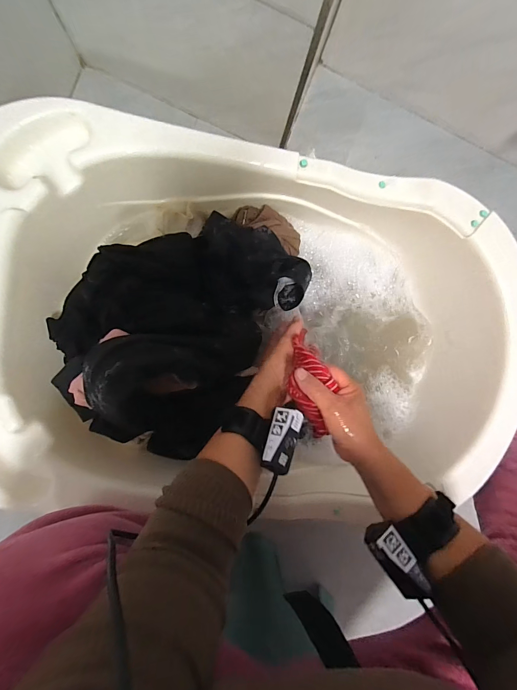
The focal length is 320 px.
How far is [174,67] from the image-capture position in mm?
539

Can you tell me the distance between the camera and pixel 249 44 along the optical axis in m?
0.435

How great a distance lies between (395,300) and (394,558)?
447mm

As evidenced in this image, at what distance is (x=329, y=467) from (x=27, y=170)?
0.619 metres

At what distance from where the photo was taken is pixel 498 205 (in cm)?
71.2

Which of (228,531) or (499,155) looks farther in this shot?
(499,155)

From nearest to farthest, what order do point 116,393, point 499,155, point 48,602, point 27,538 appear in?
point 48,602 < point 27,538 < point 116,393 < point 499,155

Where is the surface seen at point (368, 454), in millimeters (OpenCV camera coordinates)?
(122, 122, 360)

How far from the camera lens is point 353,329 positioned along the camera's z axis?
0.601 meters

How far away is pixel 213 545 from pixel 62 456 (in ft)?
0.894

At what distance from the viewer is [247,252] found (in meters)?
0.472

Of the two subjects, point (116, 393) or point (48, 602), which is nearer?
point (48, 602)

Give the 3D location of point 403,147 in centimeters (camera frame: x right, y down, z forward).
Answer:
(30.7, -41.8, 68.6)

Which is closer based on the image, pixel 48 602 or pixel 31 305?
pixel 48 602

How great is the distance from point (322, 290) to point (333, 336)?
86 mm

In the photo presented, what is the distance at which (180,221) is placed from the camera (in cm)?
53.8

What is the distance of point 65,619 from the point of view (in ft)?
0.748

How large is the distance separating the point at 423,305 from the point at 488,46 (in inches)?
16.43

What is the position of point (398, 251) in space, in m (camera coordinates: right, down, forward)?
(0.256, -0.171, 0.593)

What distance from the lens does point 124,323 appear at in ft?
1.286

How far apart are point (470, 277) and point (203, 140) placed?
0.449m

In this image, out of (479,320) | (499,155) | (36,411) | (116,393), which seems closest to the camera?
(116,393)

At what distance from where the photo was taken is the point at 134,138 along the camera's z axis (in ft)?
1.336
